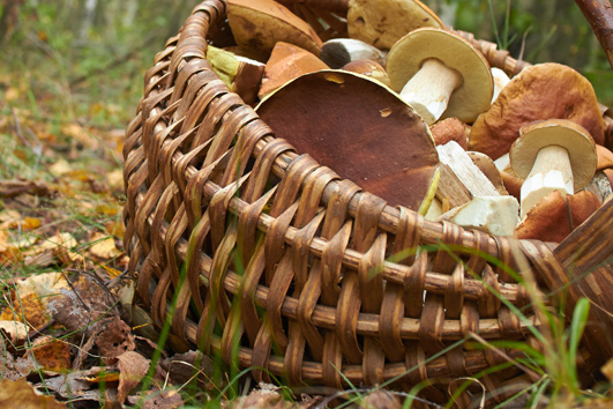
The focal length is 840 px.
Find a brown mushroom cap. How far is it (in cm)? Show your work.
Pixel: (356, 133)
Edges: (277, 89), (434, 177)
Apparent size = sqrt((434 - 277)**2 + (177 - 89)**2) = 180 px
True size ~ 12.5 cm
Depth = focal length * true size / apparent size = 840 * 12.5 / 180 = 58.3 cm
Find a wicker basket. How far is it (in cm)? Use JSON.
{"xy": [369, 255], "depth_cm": 49.2}
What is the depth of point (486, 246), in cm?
49.2
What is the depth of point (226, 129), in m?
0.536
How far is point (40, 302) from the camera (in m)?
0.602
